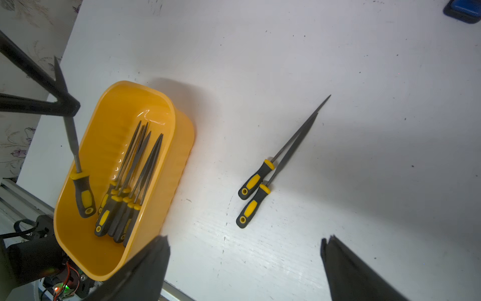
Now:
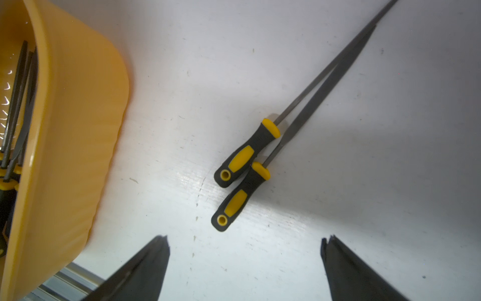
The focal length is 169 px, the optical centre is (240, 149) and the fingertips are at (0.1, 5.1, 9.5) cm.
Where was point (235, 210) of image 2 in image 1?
[250, 213]
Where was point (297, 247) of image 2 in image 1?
[291, 241]
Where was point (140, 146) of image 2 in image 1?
[194, 179]
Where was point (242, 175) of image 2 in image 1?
[254, 192]
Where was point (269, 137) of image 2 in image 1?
[269, 169]
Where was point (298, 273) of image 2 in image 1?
[293, 261]
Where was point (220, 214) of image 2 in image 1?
[241, 216]
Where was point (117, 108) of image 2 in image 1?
[183, 158]
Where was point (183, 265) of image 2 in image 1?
[216, 260]
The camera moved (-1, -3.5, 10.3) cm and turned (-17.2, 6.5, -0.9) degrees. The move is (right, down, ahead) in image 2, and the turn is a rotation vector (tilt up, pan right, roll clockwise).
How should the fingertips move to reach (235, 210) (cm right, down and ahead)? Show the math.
In image 1: (250, 213)
Lens distortion: small
Without the rotation = (250, 213) rotated by (17.2, -6.5, 0.9) degrees = (230, 159)
Parallax in y = 159 − 210 = -51 px
Pixels from centre = 159 − 149 = 10 px
Depth = (focal length × move down − pixels from centre × move ahead) ÷ parallax = (169 × (-3.5) − 10 × 10.3) ÷ (-51) = (-591.5 − 103) ÷ (-51) = -694.5 ÷ (-51) = 13.6 cm
Right of the camera ≈ -0.4 cm
Down from the camera ≈ 4.6 cm
Offset = (right, down, depth) − fingertips = (-0.4, 4.6, 13.6) − (0.1, 5.1, 9.5) = (-0.5, -0.5, 4.1) cm
Between the fingers? no
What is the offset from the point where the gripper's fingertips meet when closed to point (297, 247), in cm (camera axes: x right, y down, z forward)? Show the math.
In image 1: (291, 241)
Lens distortion: small
Without the rotation = (291, 241) rotated by (17.2, -6.5, 0.9) degrees = (266, 182)
Parallax in y = 182 − 247 = -65 px
Pixels from centre = 182 − 149 = 33 px
Depth = (focal length × move down − pixels from centre × move ahead) ÷ parallax = (169 × (-3.5) − 33 × 10.3) ÷ (-65) = (-591.5 − 339.9) ÷ (-65) = -931.4 ÷ (-65) = 14.3 cm
Right of the camera ≈ 4.8 cm
Down from the camera ≈ 7.8 cm
Offset = (right, down, depth) − fingertips = (4.8, 7.8, 14.3) − (0.1, 5.1, 9.5) = (4.7, 2.7, 4.8) cm
Between the fingers? no
